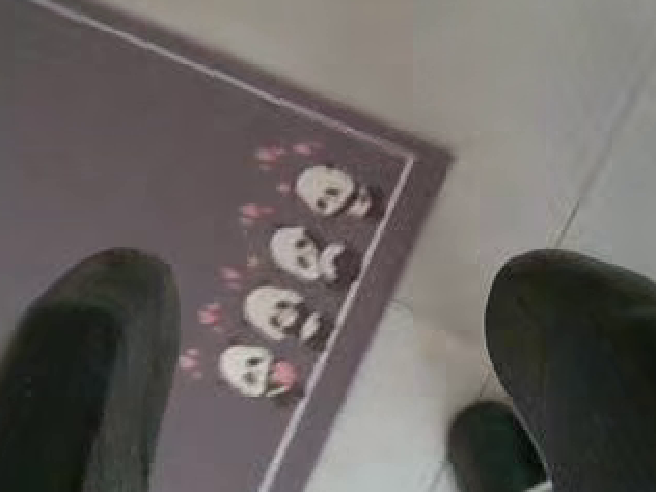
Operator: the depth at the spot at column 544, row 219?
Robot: It's about 64.3 centimeters away.
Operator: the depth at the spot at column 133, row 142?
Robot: It's about 67.8 centimeters away.
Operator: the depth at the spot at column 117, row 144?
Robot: It's about 68.0 centimeters away.
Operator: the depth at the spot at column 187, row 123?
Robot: It's about 67.2 centimeters away.
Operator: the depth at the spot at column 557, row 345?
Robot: It's about 8.6 centimeters away.
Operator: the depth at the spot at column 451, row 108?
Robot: It's about 65.0 centimeters away.
